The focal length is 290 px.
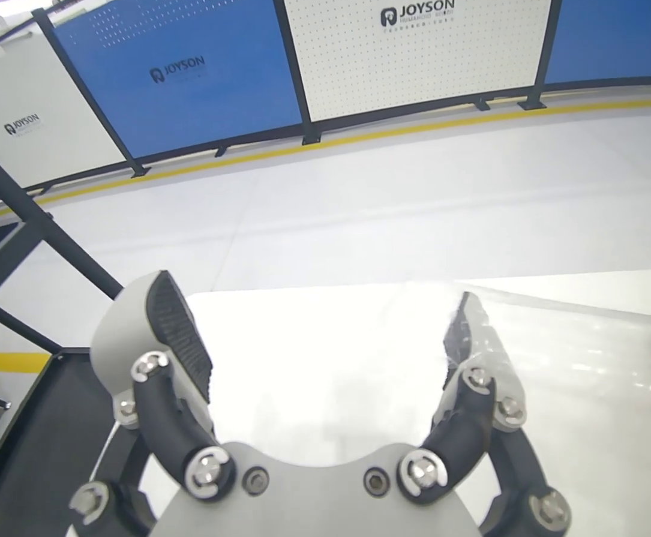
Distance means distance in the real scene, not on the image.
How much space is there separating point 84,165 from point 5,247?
272.4 centimetres

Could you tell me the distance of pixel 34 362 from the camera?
116.3 cm

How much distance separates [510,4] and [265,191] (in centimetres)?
168.1

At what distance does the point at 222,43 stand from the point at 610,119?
7.562 feet

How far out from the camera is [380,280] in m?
1.109

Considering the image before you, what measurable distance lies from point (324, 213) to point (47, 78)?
2195 millimetres

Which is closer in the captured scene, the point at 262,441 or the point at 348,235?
the point at 262,441

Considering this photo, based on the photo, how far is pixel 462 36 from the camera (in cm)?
160.9

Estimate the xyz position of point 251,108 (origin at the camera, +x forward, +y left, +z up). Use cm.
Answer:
(192.2, 49.7, 107.5)

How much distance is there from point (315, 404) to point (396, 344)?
0.084 meters

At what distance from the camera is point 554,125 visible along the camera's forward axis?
1632 mm

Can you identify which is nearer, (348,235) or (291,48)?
(348,235)

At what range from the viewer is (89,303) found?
4.402ft

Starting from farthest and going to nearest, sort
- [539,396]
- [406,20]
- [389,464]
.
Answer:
[406,20]
[539,396]
[389,464]

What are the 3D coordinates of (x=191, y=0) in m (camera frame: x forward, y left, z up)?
(1.494, 0.733, 1.470)

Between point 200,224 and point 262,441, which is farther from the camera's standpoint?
point 200,224

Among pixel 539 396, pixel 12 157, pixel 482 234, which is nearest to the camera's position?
pixel 539 396

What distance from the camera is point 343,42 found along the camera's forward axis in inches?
64.99

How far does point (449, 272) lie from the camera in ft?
3.538

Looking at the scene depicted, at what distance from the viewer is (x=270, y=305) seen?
0.298m

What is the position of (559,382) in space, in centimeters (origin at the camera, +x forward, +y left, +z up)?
(20.0, -16.9, -8.2)

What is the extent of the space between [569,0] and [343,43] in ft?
4.108

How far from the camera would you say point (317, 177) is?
170.6 cm
